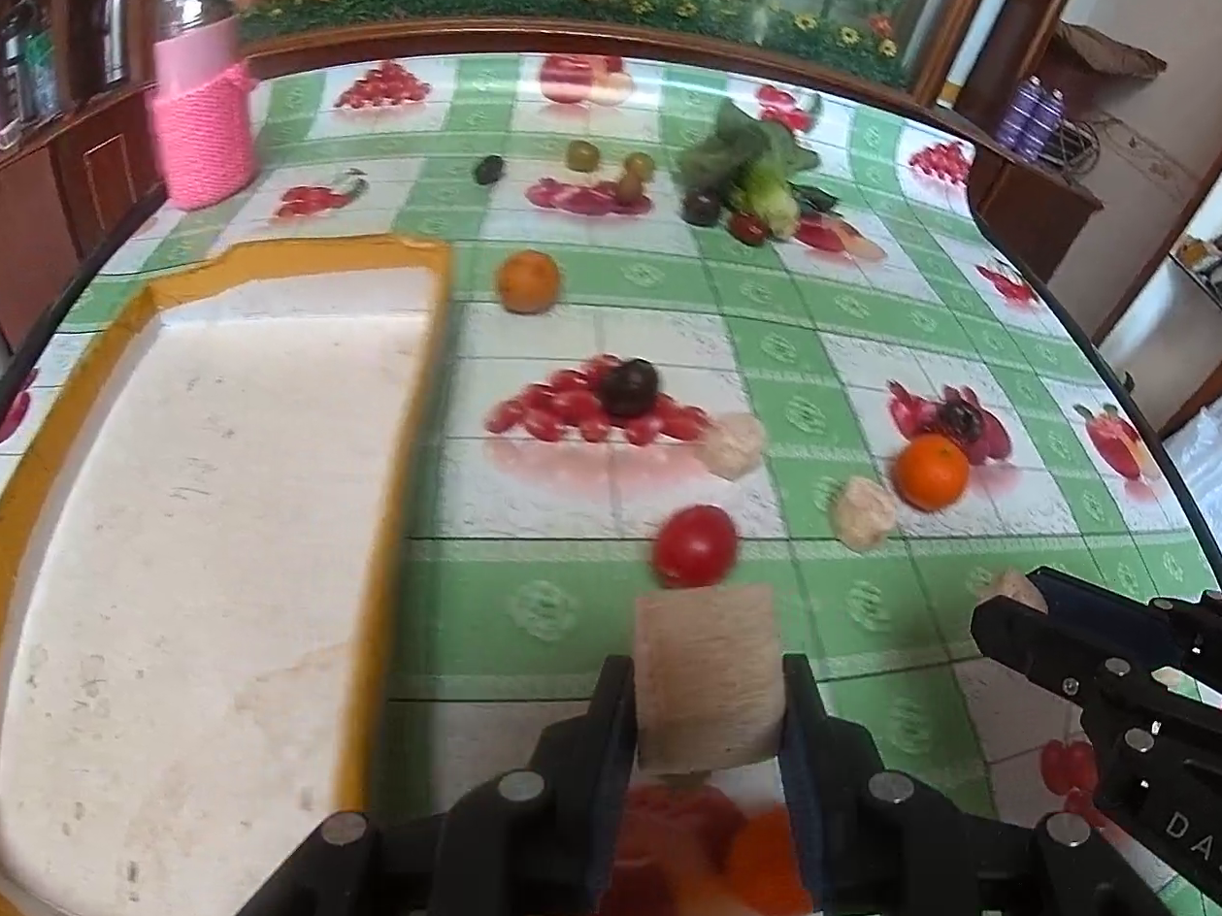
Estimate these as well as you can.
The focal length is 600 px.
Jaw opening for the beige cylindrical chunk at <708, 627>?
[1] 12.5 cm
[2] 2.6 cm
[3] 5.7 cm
2
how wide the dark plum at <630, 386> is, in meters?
0.027 m
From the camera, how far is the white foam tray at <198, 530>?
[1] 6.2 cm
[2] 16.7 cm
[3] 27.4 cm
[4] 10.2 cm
2
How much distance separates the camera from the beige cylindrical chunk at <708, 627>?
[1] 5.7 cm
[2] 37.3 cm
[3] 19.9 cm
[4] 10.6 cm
4
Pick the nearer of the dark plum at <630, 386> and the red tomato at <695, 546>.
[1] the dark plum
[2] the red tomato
2
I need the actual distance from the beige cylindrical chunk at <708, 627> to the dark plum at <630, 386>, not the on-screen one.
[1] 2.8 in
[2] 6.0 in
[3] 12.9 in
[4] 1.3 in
2
